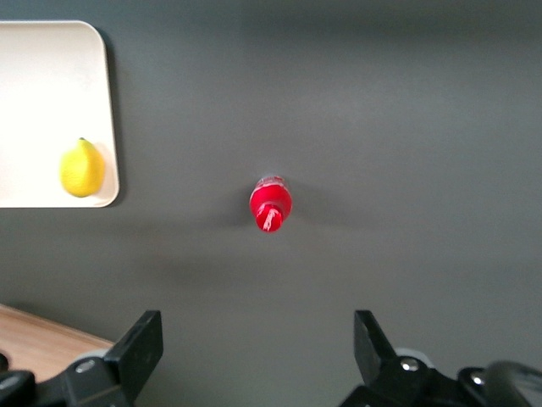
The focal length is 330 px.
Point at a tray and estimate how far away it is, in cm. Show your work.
Location: (55, 102)
Edge pixels: (59, 21), (59, 206)
Span in the image = 206 − 21 = 185 px
True span ≈ 26.6 cm
Depth = focal length × true span ÷ span in the image = 330 × 26.6 ÷ 185 = 47.4 cm
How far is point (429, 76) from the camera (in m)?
0.47
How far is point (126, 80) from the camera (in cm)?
46.8
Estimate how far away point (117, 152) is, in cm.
48.7
